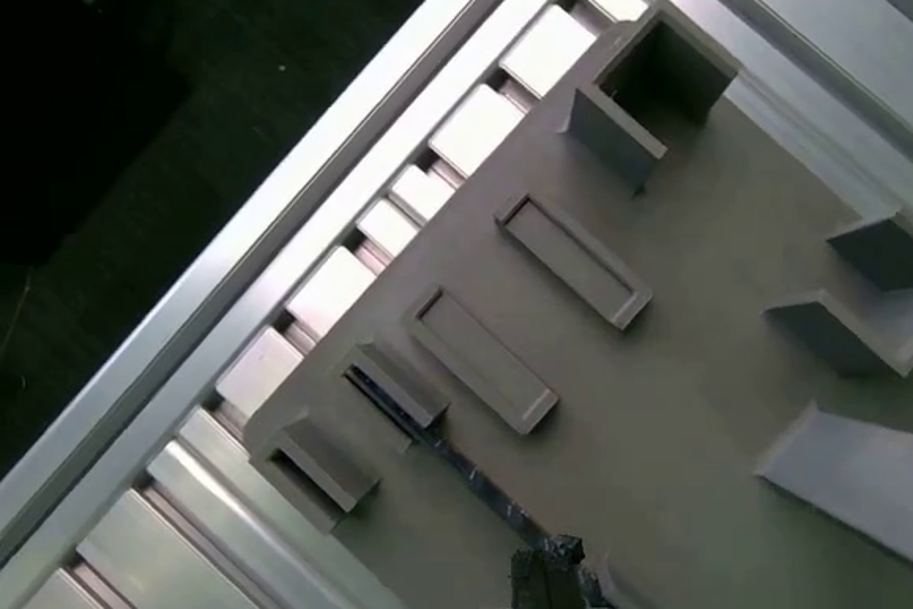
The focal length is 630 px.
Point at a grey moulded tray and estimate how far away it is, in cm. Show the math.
Location: (547, 234)
Endpoints: (510, 201), (640, 311)
Size in the image = √((640 − 510)² + (311 − 201)²) = 170 px
Physical size ≈ 5.6 cm
Distance = focal length × physical size ÷ size in the image = 630 × 5.6 ÷ 170 = 20.8 cm
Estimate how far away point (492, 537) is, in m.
0.22
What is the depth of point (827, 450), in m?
0.19
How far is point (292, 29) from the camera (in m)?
1.08
